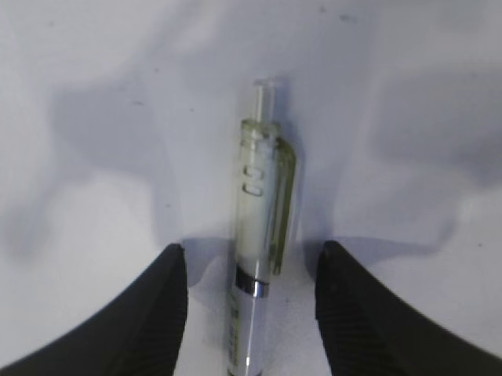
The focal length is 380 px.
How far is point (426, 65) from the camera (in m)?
0.102
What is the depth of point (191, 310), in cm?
13.0
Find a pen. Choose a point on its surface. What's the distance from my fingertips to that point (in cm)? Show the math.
Where the fingertips would meet: pixel (248, 253), depth ≈ 12.1 cm
Pen: pixel (267, 158), depth ≈ 10.3 cm
Forward = object depth - fingertip depth = 10.3 - 12.1 = -1.8 cm
Right of the fingertips ≈ 0.5 cm
Down from the fingertips ≈ -2.9 cm
Total distance = √(forward² + right² + down²) = √((-1.8)² + 0.5² + (-2.9)²) = 3.4 cm
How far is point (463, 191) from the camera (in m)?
0.113
